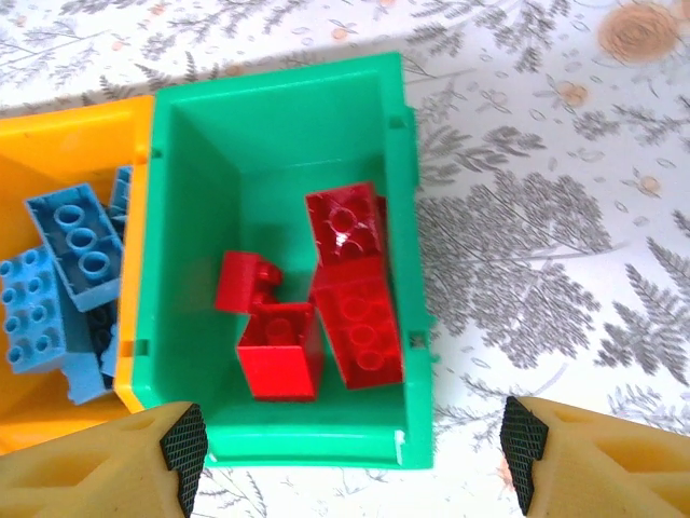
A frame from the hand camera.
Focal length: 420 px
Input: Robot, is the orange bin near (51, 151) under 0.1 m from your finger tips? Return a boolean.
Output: false
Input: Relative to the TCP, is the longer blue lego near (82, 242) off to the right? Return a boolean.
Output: false
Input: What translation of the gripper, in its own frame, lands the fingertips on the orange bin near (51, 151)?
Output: left 16.3 cm, up 2.8 cm, forward 16.4 cm
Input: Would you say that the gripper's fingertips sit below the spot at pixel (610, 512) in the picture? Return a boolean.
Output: false
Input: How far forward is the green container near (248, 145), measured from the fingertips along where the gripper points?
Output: 16.8 cm
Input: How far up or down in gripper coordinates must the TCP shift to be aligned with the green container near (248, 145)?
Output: up 3.0 cm
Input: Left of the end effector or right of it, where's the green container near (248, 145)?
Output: left
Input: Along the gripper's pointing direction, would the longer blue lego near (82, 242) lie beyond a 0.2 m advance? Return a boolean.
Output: false
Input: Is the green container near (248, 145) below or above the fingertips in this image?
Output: above
